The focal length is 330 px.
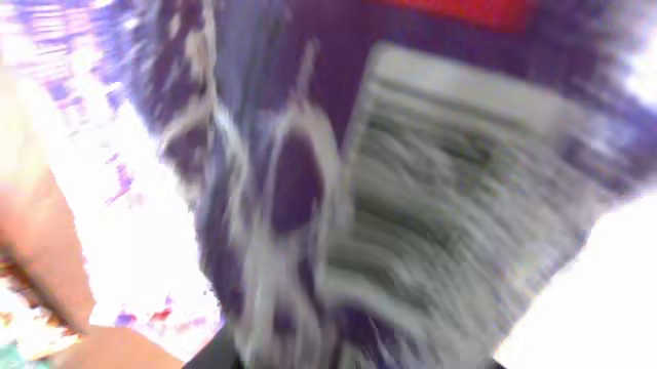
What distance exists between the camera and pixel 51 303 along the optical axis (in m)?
0.256

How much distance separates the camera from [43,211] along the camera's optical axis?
0.675ft

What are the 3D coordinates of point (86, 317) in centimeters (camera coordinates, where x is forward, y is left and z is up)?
(24.2, 17.5, -9.9)

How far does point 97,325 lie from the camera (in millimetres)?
242

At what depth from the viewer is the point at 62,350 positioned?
0.286 m

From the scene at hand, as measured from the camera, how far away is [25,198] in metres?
0.209

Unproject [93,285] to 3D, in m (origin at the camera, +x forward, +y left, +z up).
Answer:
(0.219, 0.153, -0.068)

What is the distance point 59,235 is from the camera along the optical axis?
0.688ft

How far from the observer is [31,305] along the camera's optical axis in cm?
27.1

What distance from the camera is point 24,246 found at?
236 millimetres

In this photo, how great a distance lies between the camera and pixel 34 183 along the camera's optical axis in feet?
0.647
